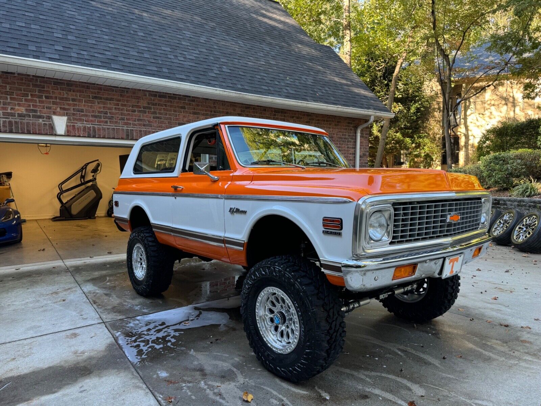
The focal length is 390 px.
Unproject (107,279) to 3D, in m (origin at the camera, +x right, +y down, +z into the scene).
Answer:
(-2.45, 1.15, 5.83)

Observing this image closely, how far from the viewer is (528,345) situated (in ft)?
11.8

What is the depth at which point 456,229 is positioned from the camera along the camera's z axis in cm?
323

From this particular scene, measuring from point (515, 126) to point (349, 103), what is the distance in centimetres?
1333

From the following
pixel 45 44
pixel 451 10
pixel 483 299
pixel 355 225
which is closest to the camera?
pixel 355 225

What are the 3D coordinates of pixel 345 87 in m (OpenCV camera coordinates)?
(2.10, -3.23, 10.90)

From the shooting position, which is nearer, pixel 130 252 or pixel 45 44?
pixel 130 252

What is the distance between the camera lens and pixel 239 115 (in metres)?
9.39

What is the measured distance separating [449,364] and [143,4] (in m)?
10.2

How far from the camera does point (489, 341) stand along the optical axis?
3695 mm

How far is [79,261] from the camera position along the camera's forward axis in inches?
276

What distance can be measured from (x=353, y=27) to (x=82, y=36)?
694 inches

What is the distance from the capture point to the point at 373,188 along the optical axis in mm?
2619

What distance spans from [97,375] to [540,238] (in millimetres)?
8023

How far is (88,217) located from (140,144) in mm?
9713

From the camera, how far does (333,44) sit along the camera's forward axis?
2459cm

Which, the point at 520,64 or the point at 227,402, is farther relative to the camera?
the point at 520,64

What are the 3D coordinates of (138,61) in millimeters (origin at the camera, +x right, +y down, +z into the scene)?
(-2586, -2772, 7609)

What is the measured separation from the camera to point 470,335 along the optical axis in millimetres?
3832

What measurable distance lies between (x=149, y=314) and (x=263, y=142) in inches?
90.7

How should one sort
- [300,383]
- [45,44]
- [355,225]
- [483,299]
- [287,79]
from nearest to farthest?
[355,225]
[300,383]
[483,299]
[45,44]
[287,79]

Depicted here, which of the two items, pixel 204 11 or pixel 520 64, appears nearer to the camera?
pixel 204 11

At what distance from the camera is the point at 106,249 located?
8.20 metres
